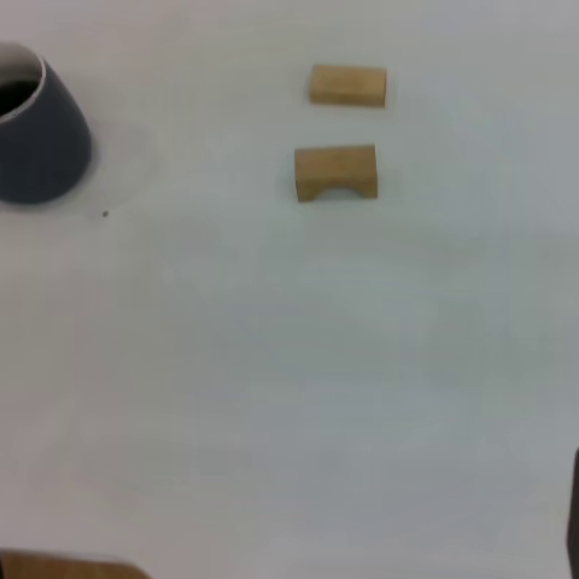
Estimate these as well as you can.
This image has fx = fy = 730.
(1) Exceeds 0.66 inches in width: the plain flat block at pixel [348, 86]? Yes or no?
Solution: yes
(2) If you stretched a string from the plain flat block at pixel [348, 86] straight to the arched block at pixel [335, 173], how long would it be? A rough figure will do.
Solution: Roughly 4 inches in a straight line.
